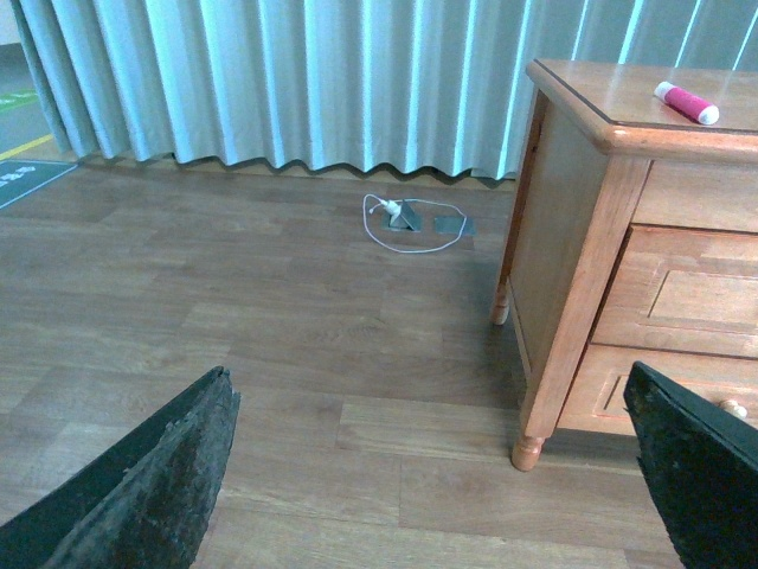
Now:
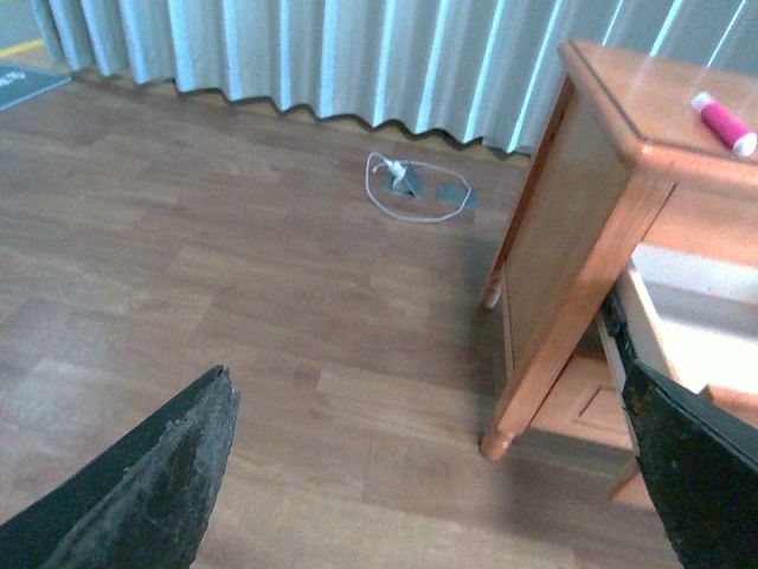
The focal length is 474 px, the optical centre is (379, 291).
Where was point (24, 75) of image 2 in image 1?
[34, 168]
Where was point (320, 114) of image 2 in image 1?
[313, 167]
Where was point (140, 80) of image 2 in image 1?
[141, 158]
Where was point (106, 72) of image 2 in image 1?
[109, 156]
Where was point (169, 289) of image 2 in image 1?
[186, 344]
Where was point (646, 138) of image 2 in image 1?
[616, 121]
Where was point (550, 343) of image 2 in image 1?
[562, 335]
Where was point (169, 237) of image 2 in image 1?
[182, 296]
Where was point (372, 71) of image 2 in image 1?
[357, 121]
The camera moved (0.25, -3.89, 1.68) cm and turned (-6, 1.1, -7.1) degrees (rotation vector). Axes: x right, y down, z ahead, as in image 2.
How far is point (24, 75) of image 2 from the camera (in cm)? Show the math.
Match in image 1: (34, 168)
Lens distortion: small
With the camera's turn undone = (34, 168) rotated by (6, -1.1, 7.1) degrees = (28, 66)
Disparity in y = 66 − 75 = -9 px, too small to triangulate
Depth by eye ≈ 163.8 cm
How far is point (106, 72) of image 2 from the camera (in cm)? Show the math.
Match in image 1: (109, 156)
Lens distortion: small
With the camera's turn undone = (109, 156) rotated by (6, -1.1, 7.1) degrees = (109, 63)
Disparity in y = 63 − 72 = -9 px, too small to triangulate
Depth by eye ≈ 167.0 cm
